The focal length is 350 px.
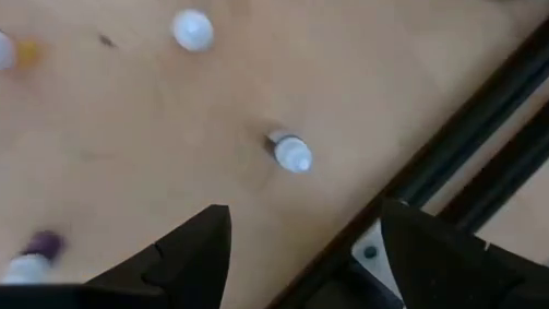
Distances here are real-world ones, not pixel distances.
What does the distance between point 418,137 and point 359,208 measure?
68 millimetres

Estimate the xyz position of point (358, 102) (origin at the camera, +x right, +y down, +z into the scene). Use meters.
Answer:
(0.056, -0.035, 0.238)

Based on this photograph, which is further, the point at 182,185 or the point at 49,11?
the point at 182,185

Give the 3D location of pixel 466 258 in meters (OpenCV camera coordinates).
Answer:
(0.037, 0.020, 0.068)

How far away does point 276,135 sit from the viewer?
0.228 meters

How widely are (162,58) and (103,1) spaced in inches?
1.55

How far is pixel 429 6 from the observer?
0.232 meters

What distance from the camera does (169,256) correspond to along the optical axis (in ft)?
0.223

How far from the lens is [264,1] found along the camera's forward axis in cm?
20.3

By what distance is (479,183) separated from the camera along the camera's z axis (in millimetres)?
273

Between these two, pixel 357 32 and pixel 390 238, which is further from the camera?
pixel 357 32

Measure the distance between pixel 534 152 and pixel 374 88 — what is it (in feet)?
0.473

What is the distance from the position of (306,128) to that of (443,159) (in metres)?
0.104

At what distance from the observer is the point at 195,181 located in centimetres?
22.2

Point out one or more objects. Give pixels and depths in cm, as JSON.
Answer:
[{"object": "white-capped bottle", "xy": [293, 153], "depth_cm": 21.8}]

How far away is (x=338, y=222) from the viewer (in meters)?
0.261

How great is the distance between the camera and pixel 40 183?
0.646 feet

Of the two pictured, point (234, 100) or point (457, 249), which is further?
point (234, 100)
